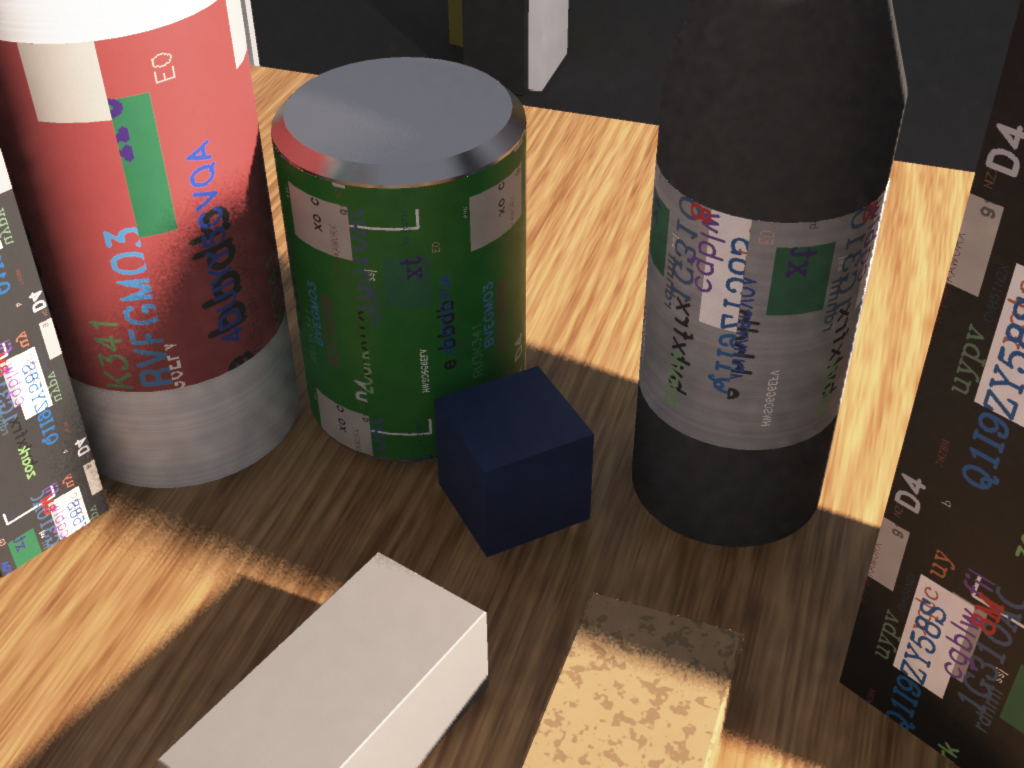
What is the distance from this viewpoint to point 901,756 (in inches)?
12.59

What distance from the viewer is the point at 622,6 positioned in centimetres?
225.0

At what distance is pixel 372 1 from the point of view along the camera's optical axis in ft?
7.46

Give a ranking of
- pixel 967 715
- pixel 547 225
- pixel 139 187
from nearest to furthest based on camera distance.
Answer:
pixel 967 715, pixel 139 187, pixel 547 225

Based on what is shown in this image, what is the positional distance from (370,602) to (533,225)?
0.767 ft

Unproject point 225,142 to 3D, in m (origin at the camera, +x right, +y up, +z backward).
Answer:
(-0.078, 0.066, -0.339)

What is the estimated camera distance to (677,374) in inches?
13.58

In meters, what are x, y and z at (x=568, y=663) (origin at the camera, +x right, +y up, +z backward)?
(0.014, -0.071, -0.318)

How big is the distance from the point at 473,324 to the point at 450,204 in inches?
1.73

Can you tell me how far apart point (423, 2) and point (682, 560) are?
2.05 m

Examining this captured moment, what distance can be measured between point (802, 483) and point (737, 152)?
0.12 m

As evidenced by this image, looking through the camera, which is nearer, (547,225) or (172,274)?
(172,274)

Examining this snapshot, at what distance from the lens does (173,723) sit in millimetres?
328

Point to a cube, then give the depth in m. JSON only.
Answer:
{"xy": [514, 459], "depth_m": 0.354}

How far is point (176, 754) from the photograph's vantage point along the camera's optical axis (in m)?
0.28

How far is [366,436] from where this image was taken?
39.5 centimetres

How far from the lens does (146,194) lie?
1.084 feet
